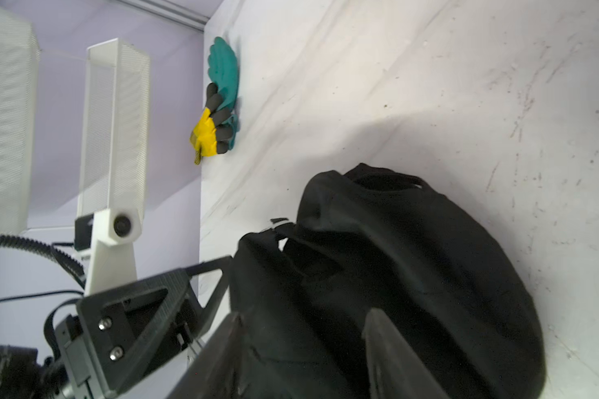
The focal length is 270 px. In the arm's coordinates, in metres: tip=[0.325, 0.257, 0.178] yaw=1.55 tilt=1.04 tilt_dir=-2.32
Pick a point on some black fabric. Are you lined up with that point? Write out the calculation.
Black fabric: pixel (402, 270)
Where the gripper would land, going straight down: (455, 280)
Offset right in the picture ≈ -0.022 m
Offset up in the picture ≈ 0.005 m
Picture right, in the arm's axes = (cos(yaw), sin(yaw)) = (cos(1.55), sin(1.55)) = (0.021, 1.000)
Picture up, in the arm's axes = (-sin(yaw), cos(yaw)) = (-1.000, 0.021)
Move = offset right · picture right + offset up · picture up = -0.022 · (0.021, 1.000) + 0.005 · (-1.000, 0.021) = (-0.005, -0.022) m
Target = tip + move = (0.325, 0.257) + (-0.005, -0.022) = (0.320, 0.235) m
Length of the move = √((-0.005)² + (-0.022)²) = 0.023 m
Lined up (within 0.02 m)? 0.023 ≥ 0.02, so no
